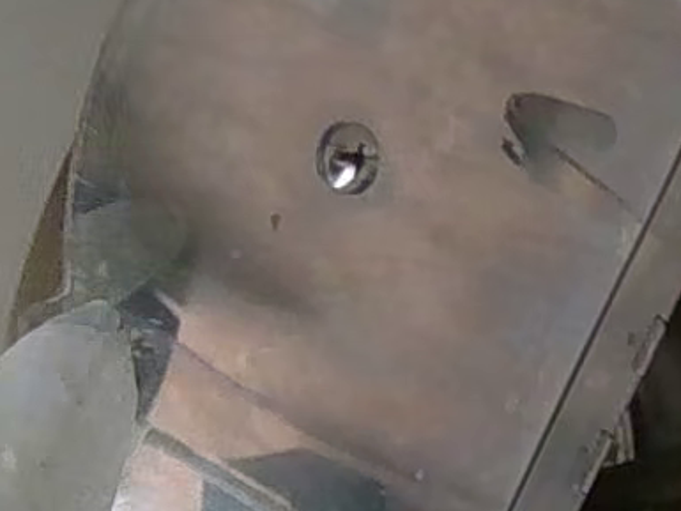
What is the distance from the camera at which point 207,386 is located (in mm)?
183

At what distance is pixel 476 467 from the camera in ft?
0.651

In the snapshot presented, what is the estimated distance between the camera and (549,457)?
8.02 inches

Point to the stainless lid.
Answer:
(402, 227)

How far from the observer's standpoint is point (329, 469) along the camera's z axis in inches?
7.50

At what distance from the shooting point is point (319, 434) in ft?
0.622

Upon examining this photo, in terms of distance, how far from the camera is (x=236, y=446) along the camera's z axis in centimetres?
18.5

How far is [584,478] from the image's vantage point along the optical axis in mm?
208

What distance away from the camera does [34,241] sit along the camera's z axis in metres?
0.192
